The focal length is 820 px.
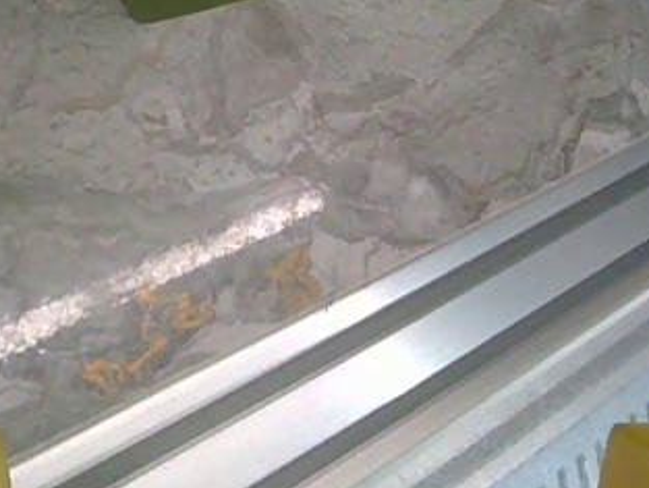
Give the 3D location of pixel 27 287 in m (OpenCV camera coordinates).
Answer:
(-0.069, 0.010, 0.188)

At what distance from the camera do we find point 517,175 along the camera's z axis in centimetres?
27.8

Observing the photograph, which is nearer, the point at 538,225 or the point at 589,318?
the point at 538,225

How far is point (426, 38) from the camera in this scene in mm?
246

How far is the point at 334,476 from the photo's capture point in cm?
25.1

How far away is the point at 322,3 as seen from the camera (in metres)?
0.223

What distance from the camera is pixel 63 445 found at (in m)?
0.199

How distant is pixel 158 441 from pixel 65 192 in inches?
2.76

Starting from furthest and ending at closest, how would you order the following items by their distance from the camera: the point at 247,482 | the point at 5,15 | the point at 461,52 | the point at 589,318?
the point at 589,318
the point at 461,52
the point at 247,482
the point at 5,15

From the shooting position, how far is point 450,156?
0.259m

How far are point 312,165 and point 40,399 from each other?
0.307 ft

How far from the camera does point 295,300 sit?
23.3 centimetres

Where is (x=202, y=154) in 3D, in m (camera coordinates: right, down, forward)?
(-0.032, -0.023, 0.209)

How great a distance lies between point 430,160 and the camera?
25.4 cm

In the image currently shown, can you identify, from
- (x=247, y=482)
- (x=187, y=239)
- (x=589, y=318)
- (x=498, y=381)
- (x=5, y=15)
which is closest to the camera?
(x=5, y=15)

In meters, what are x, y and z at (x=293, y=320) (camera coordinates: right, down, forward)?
(-0.009, 0.021, 0.233)

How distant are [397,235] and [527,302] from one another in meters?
0.067

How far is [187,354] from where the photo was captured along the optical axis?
0.707 ft

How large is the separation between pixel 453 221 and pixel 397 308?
34 mm

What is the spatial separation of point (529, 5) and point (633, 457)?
0.212 meters

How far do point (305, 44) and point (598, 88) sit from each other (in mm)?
129

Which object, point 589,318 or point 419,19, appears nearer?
point 419,19

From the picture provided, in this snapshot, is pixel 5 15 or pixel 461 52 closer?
pixel 5 15
